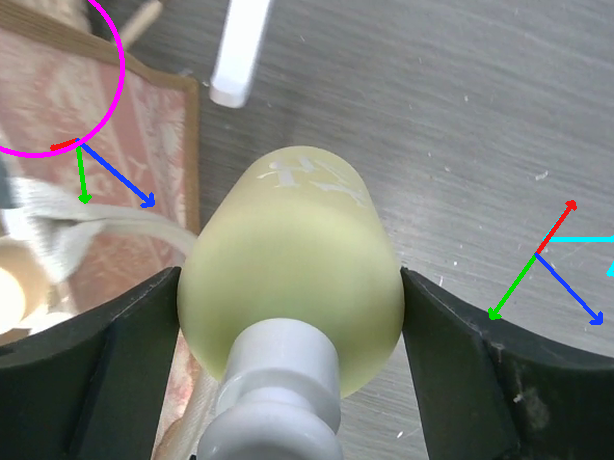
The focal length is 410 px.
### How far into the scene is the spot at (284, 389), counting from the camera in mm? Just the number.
86

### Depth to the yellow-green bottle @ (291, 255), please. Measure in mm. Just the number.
115

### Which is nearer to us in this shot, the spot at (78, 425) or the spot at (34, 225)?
spot at (78, 425)

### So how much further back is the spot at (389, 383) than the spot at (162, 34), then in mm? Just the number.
74

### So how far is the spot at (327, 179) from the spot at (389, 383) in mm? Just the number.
335

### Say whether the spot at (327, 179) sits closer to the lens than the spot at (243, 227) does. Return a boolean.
false

